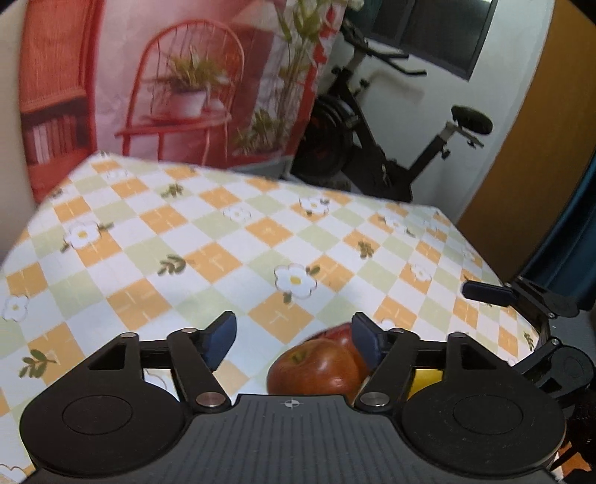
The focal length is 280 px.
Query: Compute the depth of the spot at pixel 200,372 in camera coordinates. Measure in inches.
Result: 2.9 in.
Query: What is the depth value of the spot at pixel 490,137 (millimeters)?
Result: 1097 mm.
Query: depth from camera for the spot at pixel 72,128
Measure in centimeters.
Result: 49.2 cm.
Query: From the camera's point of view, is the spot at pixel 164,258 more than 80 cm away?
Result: No.
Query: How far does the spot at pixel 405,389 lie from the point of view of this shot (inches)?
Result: 2.4 in.
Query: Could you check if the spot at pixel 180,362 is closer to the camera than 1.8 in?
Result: No.
